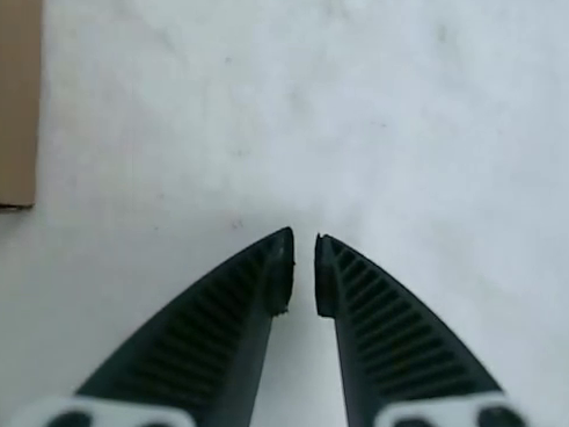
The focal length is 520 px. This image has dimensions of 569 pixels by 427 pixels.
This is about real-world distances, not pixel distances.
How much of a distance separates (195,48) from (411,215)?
3.66 inches

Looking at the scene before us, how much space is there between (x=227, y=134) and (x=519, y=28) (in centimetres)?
10.9

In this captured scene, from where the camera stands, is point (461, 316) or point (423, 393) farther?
point (461, 316)

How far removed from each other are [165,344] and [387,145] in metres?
0.11

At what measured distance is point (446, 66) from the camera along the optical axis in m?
0.18

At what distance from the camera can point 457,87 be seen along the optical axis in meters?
0.18

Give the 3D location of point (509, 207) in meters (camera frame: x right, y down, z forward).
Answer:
(0.077, -0.002, 0.174)

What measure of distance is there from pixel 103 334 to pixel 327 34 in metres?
0.12

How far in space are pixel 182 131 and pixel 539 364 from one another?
143 mm

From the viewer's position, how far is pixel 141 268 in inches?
6.99

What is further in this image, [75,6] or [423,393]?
[75,6]

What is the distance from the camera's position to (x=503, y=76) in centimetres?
17.6

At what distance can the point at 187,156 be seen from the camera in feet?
0.58

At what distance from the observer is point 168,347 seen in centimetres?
9.9

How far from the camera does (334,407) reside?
0.17 meters

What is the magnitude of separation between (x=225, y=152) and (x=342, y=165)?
0.130ft

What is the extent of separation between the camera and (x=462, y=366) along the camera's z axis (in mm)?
91

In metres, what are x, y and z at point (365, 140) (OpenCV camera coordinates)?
(0.028, -0.025, 0.176)

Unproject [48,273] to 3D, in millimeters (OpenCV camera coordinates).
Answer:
(-77, 19, 179)

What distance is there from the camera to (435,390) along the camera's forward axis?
0.09 metres

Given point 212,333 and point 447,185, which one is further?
point 447,185
